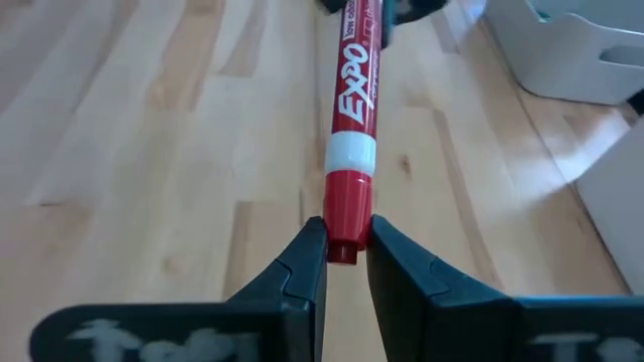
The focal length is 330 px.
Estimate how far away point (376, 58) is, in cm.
12.7
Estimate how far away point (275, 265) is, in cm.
7.2
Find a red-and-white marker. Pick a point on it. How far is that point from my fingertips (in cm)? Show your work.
Where the fingertips would meet: at (352, 234), depth ≈ 10.9 cm
Red-and-white marker: at (349, 165), depth ≈ 10.5 cm
Ahead = object depth - fingertip depth = 10.5 - 10.9 = -0.4 cm
Right of the fingertips ≈ -0.1 cm
Down from the fingertips ≈ -2.3 cm
Total distance = √(ahead² + right² + down²) = √((-0.4)² + (-0.1)² + (-2.3)²) = 2.3 cm
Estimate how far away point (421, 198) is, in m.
0.250
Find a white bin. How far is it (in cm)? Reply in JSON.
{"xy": [571, 40], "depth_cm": 29.2}
